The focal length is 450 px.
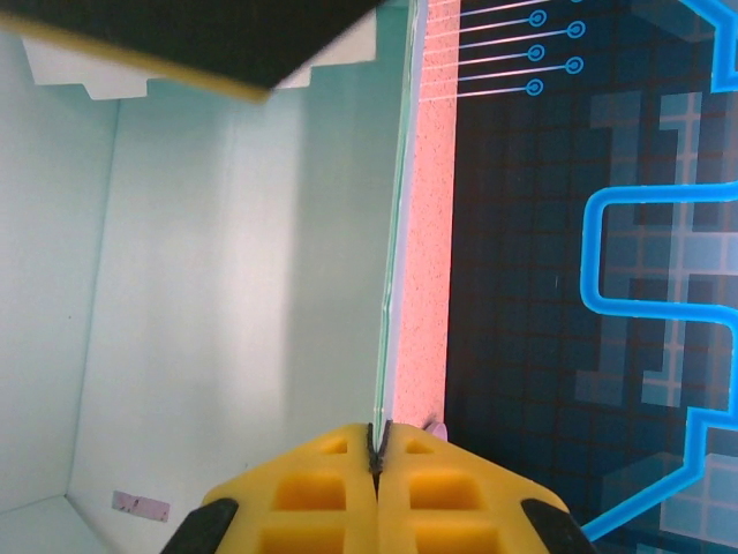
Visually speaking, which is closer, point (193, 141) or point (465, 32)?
point (193, 141)

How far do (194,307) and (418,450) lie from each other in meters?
0.127

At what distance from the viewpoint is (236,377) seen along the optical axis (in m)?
0.169

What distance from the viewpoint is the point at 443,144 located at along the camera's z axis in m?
0.482

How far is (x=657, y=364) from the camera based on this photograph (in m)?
0.455

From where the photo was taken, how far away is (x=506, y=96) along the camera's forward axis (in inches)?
19.77

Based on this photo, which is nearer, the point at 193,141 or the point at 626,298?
the point at 193,141

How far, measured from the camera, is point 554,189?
1.599 ft

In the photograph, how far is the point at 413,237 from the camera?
409 mm

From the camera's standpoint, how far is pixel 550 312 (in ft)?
1.623

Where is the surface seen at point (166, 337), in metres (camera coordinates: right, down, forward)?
(-0.082, 0.023, 0.181)

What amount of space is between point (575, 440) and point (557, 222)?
23.9cm

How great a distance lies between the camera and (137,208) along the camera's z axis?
0.188 metres

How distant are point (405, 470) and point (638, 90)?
1.685 feet

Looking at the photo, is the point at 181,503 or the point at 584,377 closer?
the point at 181,503

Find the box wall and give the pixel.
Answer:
[392,266]

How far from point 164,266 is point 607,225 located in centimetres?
43.9

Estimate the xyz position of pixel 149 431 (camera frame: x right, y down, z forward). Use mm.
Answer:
(-88, 60, 179)
